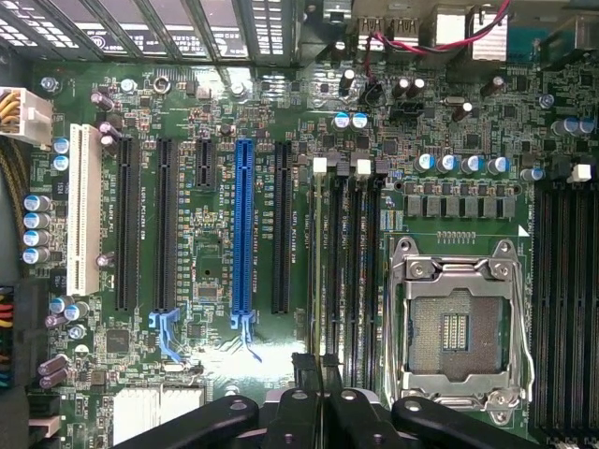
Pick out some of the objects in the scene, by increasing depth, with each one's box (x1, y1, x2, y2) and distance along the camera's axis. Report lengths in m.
white power connector: [0, 86, 53, 147]; 0.178 m
silver heatsink: [113, 387, 205, 445]; 0.192 m
green computer motherboard: [34, 64, 597, 449]; 0.201 m
silver CPU socket: [383, 237, 534, 425]; 0.204 m

